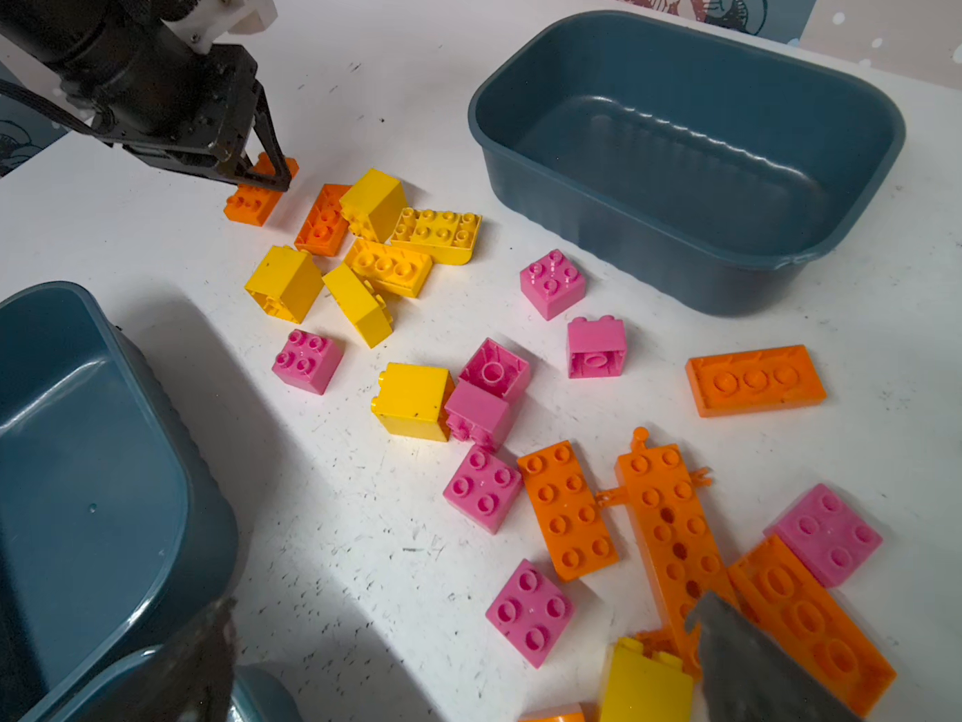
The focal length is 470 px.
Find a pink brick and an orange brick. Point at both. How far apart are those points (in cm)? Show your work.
Pink brick: pixel (482, 490), depth ~ 24.8 cm
Orange brick: pixel (758, 380), depth ~ 26.2 cm
Difference across the image ~ 16.4 cm
Depth difference = 26.2 - 24.8 = 1.4 cm
Total distance = sqrt(difference across the image**2 + depth difference**2) = sqrt(16.4**2 + 1.4**2) = 16.5 cm
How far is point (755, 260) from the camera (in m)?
0.234
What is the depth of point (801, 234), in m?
0.310
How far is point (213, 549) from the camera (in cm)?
23.9
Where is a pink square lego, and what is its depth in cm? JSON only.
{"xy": [528, 613], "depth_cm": 21.8}
